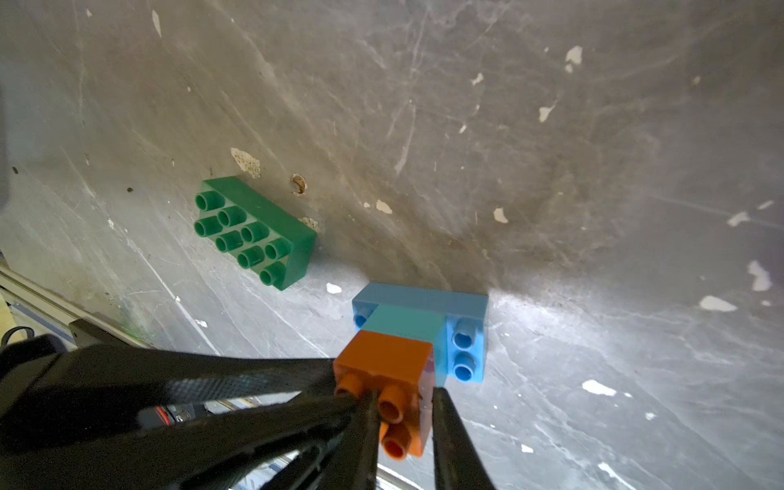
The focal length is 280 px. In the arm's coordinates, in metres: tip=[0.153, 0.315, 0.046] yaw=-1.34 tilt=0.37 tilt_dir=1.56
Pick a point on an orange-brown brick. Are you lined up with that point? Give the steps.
Orange-brown brick: at (382, 363)
Going straight down, the gripper lands at: (402, 404)
Gap right in the image ≈ -0.005 m
Gap up in the image ≈ 0.017 m
Image right, in the arm's axes = (cos(yaw), sin(yaw)) = (cos(-1.34), sin(-1.34)) = (0.229, -0.973)
Image up, in the arm's axes = (-sin(yaw), cos(yaw)) = (0.973, 0.229)
Move = gap right * image right + gap up * image up = -0.005 * (0.229, -0.973) + 0.017 * (0.973, 0.229) = (0.015, 0.009) m
Goal = tip + move = (0.153, 0.315) + (0.015, 0.009) = (0.168, 0.324) m
Distance to move = sqrt(0.015^2 + 0.009^2) = 0.017 m
Lined up (within 0.02 m)? 0.017 < 0.02, so yes
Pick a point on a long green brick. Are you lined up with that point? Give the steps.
Long green brick: at (251, 230)
Going straight down, the gripper lands at: (402, 404)
Gap right in the image ≈ -0.085 m
Gap up in the image ≈ 0.041 m
Image right, in the arm's axes = (cos(yaw), sin(yaw)) = (cos(-1.34), sin(-1.34)) = (0.229, -0.973)
Image up, in the arm's axes = (-sin(yaw), cos(yaw)) = (0.973, 0.229)
Move = gap right * image right + gap up * image up = -0.085 * (0.229, -0.973) + 0.041 * (0.973, 0.229) = (0.020, 0.092) m
Goal = tip + move = (0.153, 0.315) + (0.020, 0.092) = (0.173, 0.407) m
Distance to move = sqrt(0.020^2 + 0.092^2) = 0.094 m
Lined up (within 0.02 m)? 0.094 >= 0.02, so no
